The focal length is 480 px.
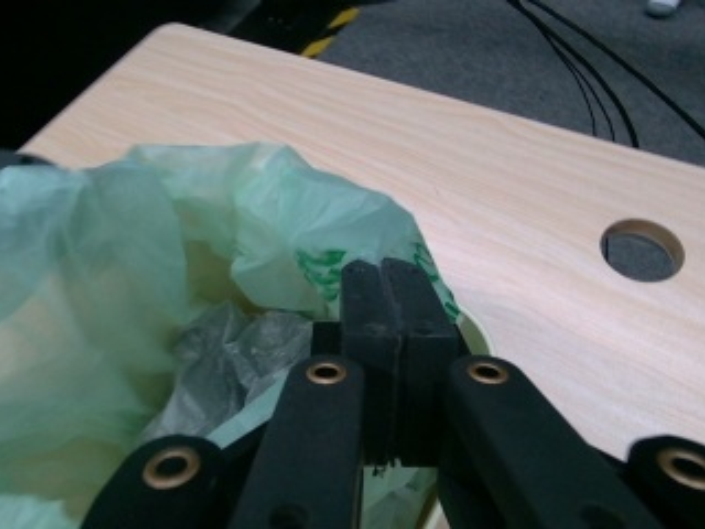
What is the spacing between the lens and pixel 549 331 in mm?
303

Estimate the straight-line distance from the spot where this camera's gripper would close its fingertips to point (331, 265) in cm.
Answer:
3.4

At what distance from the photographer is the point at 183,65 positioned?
1.676 ft

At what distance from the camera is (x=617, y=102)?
47.35 inches

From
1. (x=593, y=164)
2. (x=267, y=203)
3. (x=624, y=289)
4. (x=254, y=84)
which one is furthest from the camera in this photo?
(x=254, y=84)

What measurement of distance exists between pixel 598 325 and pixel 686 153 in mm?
1050

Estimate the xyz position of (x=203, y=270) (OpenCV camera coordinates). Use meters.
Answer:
(-0.067, 0.003, 0.213)

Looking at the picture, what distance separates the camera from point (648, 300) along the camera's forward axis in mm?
304

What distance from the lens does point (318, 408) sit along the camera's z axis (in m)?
0.062

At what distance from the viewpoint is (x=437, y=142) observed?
15.66 inches

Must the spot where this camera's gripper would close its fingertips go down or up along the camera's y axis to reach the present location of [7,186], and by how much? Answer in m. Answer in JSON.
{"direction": "up", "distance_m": 0.023}

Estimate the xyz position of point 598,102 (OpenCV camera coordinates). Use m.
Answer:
(0.617, -0.408, 1.218)

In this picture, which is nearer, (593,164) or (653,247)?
(653,247)

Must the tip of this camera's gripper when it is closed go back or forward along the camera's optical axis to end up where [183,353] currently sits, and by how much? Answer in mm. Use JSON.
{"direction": "forward", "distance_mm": 112}

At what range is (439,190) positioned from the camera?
0.372m

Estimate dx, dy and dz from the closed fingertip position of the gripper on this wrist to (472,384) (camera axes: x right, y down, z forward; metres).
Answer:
(0.011, 0.010, -0.045)

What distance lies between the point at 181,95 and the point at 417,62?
1.065 meters

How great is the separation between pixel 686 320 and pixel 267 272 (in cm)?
26.0

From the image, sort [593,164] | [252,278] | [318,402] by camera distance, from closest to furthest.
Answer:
[318,402] < [252,278] < [593,164]

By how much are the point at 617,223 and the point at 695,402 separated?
0.408 feet

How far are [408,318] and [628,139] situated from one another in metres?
1.278

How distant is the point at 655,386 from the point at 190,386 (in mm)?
256

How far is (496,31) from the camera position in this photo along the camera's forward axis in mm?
1409

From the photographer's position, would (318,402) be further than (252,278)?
No

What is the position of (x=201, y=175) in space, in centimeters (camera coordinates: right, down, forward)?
(-5.9, -3.5, 18.5)

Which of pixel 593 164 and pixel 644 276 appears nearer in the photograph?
pixel 644 276

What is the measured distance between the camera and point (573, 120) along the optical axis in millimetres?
1202
